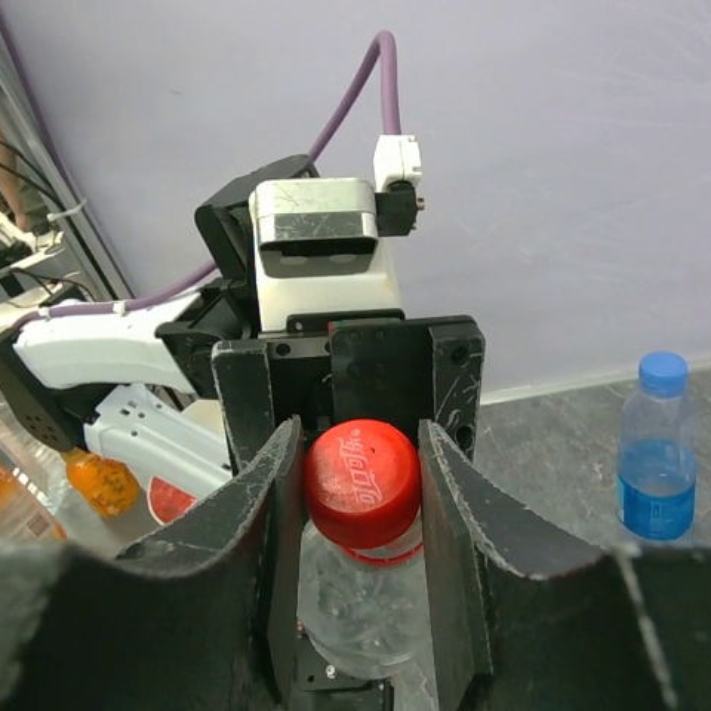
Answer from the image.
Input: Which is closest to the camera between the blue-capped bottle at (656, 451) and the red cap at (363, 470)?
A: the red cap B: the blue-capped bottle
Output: A: the red cap
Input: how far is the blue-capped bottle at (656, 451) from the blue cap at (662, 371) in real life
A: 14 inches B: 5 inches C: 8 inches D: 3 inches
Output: D: 3 inches
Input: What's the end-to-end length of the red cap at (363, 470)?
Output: 1 inch
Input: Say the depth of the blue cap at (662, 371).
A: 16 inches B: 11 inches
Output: A: 16 inches
